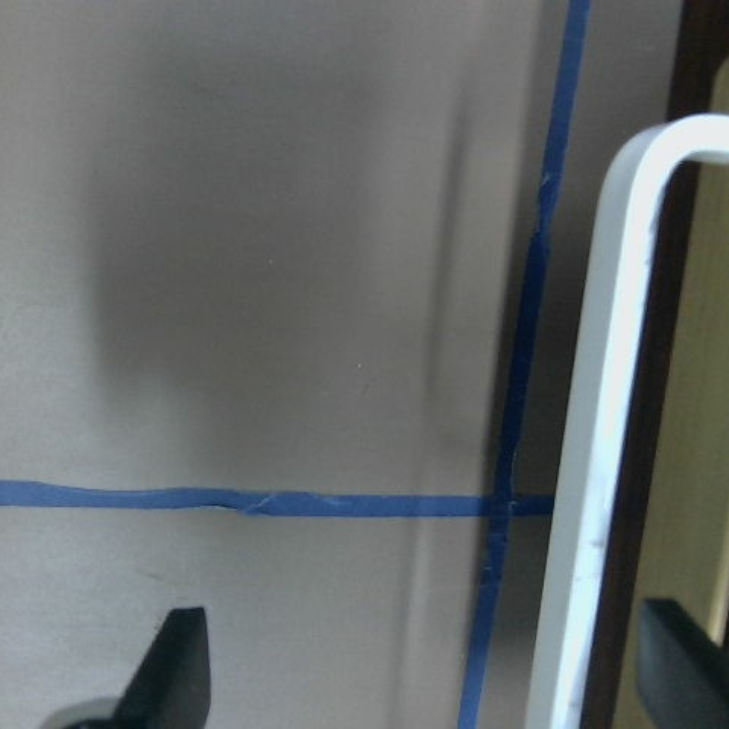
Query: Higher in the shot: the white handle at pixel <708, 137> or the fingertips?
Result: the white handle at pixel <708, 137>
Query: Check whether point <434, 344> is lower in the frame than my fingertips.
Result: no
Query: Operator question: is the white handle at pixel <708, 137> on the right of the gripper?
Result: yes
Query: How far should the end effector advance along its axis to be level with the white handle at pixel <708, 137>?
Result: 2.9 cm
